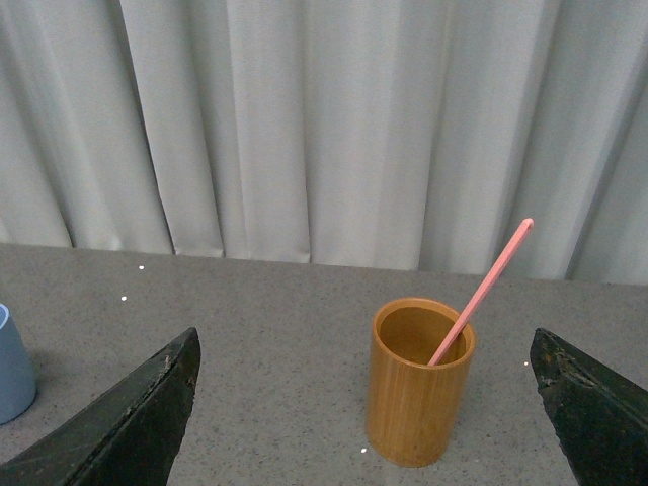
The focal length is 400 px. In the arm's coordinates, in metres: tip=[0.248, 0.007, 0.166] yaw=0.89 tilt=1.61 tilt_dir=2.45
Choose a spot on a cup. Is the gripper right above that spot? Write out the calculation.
Cup: at (415, 397)
Going straight down, the gripper lands: below the picture
Offset right in the picture ≈ 0.058 m
Offset up in the picture ≈ 0.142 m
Picture right, in the arm's axes = (cos(yaw), sin(yaw)) = (cos(0.89), sin(0.89)) = (0.629, 0.777)
Picture up, in the arm's axes = (-sin(yaw), cos(yaw)) = (-0.777, 0.629)
Move = offset right * picture right + offset up * picture up = 0.058 * (0.629, 0.777) + 0.142 * (-0.777, 0.629) = (-0.074, 0.134) m
Target = tip + move = (0.248, 0.007) + (-0.074, 0.134) = (0.174, 0.141) m
Distance to move = sqrt((-0.074)^2 + 0.134^2) = 0.153 m
Lined up (within 0.02 m)? 0.153 >= 0.02, so no
